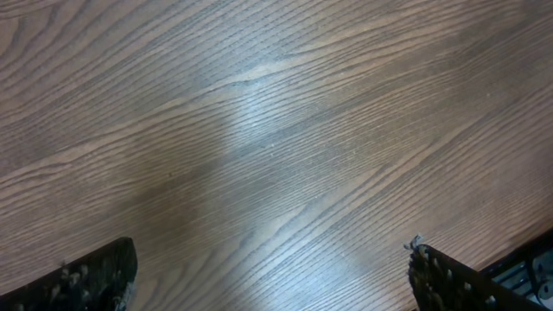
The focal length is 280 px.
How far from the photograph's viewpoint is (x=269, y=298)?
1.096 feet

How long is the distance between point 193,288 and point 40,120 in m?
0.231

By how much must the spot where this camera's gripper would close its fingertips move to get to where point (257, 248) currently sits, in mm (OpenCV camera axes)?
(-22, 73, 228)

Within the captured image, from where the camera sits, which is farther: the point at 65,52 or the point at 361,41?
the point at 361,41

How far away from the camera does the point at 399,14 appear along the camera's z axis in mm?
321

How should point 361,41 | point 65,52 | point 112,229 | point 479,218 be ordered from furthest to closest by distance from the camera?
point 479,218, point 361,41, point 112,229, point 65,52

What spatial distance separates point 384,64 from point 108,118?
1.000 feet

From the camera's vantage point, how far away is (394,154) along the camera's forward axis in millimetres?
342

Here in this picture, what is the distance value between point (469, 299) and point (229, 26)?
0.963ft

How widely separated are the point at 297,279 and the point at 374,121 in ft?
0.691

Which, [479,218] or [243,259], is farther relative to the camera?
[479,218]

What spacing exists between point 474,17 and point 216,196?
0.376 m

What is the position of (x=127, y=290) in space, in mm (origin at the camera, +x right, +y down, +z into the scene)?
(-49, 44, 90)

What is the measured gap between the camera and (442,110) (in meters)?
0.347

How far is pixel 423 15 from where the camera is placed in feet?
1.072

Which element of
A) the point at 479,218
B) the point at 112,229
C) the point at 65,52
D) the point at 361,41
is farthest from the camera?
the point at 479,218

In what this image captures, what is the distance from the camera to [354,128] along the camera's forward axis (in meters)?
0.328

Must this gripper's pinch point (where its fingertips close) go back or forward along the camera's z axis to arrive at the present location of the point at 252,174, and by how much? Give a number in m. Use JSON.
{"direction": "forward", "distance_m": 0.216}

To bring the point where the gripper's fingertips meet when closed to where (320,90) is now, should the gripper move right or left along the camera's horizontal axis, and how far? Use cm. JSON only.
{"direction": "right", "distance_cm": 4.8}

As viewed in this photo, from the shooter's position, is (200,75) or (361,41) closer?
(200,75)

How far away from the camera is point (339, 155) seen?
32.8 cm

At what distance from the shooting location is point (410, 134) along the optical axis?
34.3 centimetres

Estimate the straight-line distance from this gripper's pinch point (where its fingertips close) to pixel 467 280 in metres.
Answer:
0.055

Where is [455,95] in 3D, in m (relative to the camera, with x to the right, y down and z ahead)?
(0.223, -0.076, 0.348)

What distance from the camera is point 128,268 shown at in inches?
3.54

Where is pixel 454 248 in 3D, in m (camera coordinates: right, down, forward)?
(0.239, 0.126, 0.378)

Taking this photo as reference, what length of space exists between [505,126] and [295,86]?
0.290 metres
